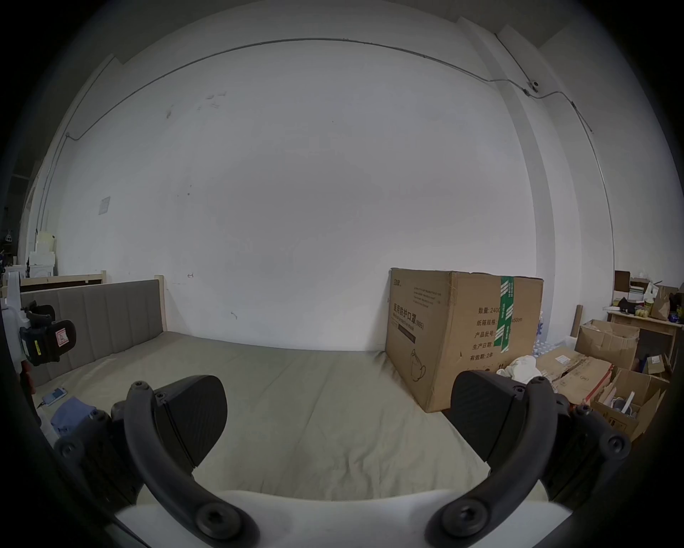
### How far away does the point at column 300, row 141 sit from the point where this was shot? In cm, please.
It's about 108.5 centimeters away.

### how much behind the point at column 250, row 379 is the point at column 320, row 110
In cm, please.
Roughly 36.3 centimeters farther from the camera.

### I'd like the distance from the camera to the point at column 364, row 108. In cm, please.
I'd say 109.5 centimeters.

